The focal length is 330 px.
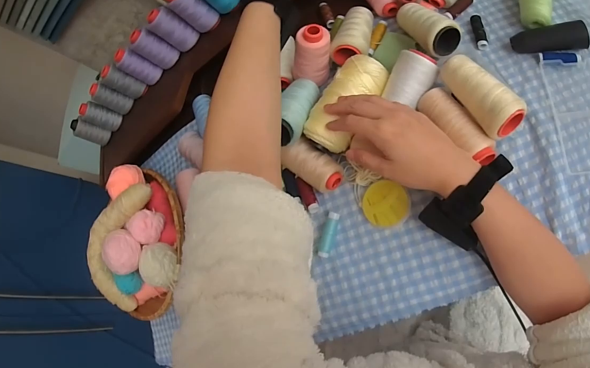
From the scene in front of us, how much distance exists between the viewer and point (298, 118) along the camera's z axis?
0.410 metres

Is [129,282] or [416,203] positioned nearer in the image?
[416,203]

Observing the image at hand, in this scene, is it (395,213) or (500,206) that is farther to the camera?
(395,213)

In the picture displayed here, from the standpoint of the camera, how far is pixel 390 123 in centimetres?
31.7

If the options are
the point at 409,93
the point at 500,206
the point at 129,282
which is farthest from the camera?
the point at 129,282

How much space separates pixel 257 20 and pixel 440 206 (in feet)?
0.931

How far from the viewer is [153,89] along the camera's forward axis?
0.625 m

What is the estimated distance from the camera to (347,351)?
0.565 meters

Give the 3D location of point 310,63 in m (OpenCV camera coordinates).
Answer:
(0.017, -0.172, 0.442)

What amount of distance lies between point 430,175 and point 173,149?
555mm

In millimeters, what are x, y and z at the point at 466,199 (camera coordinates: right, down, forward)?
(160, 13, 277)

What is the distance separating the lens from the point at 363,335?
55.1 centimetres

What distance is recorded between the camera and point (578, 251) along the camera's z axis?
0.262 meters

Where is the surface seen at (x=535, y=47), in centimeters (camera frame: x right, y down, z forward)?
(30.6, -19.6, 32.0)

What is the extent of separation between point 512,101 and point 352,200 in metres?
0.238

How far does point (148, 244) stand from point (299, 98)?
1.157 ft

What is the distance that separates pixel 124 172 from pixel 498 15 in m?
0.671

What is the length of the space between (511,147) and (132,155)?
673mm

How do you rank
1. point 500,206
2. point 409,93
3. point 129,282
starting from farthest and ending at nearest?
point 129,282 > point 409,93 > point 500,206

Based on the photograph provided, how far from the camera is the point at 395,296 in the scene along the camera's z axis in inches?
14.59

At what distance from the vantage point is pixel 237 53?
329mm

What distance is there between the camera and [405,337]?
54.3cm

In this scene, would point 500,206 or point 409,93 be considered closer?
point 500,206
